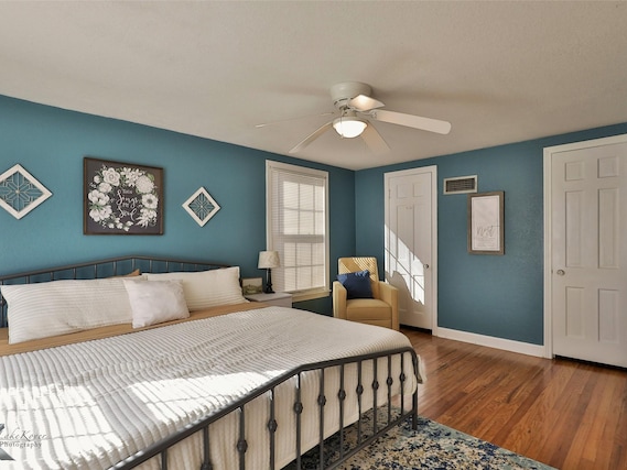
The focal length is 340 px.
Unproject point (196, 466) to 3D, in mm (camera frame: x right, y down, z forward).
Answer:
(-424, 840, 1249)

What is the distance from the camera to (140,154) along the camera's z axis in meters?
3.30

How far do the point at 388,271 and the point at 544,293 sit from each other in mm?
1989

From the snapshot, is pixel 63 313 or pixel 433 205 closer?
pixel 63 313

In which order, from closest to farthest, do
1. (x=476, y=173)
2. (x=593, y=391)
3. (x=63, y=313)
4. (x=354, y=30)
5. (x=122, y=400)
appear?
(x=122, y=400)
(x=354, y=30)
(x=63, y=313)
(x=593, y=391)
(x=476, y=173)

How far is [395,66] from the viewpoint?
2.16m

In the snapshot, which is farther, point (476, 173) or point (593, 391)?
point (476, 173)

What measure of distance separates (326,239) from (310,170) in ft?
3.40

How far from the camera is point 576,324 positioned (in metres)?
3.58

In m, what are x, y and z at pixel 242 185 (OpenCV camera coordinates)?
(-0.84, -0.59, 4.11)

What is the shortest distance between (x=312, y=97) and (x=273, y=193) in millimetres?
1901

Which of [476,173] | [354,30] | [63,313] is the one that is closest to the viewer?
[354,30]

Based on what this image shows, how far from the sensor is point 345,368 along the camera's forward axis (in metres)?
1.94

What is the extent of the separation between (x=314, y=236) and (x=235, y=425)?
3612mm

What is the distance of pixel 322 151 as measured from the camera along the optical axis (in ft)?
14.2

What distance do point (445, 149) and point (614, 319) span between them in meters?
2.47

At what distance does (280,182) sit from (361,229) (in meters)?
1.70

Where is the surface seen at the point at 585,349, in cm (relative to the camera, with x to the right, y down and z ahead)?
(281, 118, 353)

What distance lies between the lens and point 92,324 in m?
2.39

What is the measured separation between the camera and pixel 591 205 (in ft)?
11.3

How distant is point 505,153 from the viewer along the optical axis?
4.03 metres

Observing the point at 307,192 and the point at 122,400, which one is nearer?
the point at 122,400

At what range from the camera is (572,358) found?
3623mm
